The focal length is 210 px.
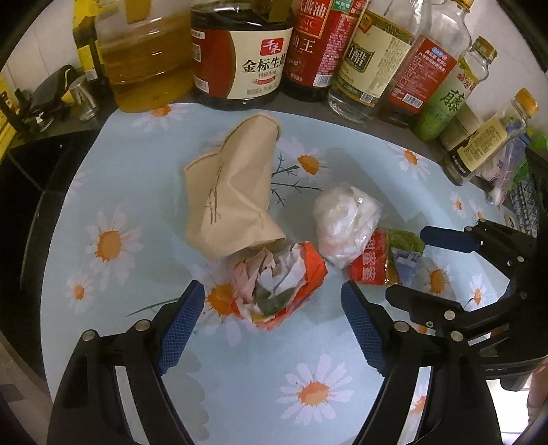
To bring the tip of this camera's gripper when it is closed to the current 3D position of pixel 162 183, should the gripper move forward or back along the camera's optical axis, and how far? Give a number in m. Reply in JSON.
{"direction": "forward", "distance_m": 0.027}

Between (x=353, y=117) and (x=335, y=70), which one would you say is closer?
(x=335, y=70)

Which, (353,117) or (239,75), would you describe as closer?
(239,75)

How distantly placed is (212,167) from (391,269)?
0.492 feet

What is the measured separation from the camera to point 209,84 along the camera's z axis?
16.5cm

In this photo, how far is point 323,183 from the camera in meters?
0.18

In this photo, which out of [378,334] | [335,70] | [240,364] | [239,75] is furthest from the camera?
[335,70]

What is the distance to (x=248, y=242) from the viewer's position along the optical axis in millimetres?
107

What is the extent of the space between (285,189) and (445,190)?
231mm

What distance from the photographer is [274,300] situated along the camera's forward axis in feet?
0.34

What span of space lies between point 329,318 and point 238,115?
0.21m

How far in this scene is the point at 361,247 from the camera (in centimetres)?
12.6

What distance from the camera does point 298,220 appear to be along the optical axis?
6.51 inches

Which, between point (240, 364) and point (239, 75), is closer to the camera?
point (240, 364)

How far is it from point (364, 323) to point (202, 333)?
10.4 cm

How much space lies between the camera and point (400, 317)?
14.9cm

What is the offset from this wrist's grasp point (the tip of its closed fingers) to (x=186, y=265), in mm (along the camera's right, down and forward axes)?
(-63, -9, 9)

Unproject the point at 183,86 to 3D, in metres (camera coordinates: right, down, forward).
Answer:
(-0.106, -0.165, 0.187)

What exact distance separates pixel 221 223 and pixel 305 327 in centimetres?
9.3

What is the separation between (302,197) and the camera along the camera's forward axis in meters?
0.17

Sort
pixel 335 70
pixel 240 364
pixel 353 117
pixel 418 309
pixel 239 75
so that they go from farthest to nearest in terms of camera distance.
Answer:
pixel 353 117 > pixel 335 70 > pixel 239 75 > pixel 240 364 > pixel 418 309

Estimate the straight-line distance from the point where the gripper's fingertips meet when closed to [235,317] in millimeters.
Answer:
37

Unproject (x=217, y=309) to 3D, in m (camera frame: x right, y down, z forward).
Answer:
(-0.039, 0.055, 0.133)

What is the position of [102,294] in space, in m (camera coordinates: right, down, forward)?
(-0.136, 0.052, 0.119)

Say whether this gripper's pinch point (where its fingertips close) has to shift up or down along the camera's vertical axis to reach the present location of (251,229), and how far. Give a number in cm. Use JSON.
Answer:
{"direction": "up", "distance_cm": 3.4}

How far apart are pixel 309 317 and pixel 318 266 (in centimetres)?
4.3

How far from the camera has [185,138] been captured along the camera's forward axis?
0.18 metres
